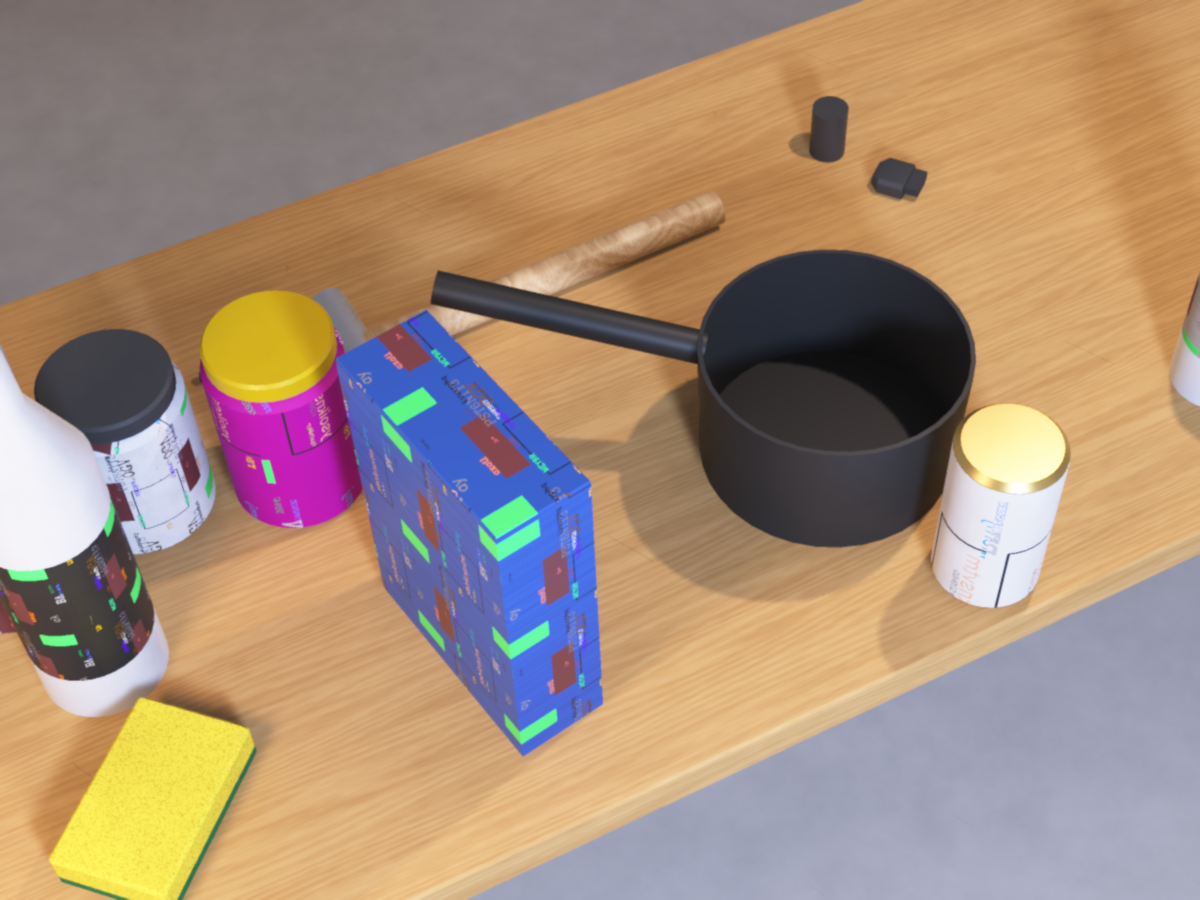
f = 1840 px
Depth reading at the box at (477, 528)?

The box at (477, 528) sits about 36.0 inches away.

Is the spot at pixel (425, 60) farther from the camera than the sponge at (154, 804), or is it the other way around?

Probably the spot at pixel (425, 60).

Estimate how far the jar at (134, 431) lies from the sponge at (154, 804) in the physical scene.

Estimated: 8.5 inches.

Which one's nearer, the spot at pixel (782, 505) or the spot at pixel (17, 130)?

The spot at pixel (782, 505) is closer.

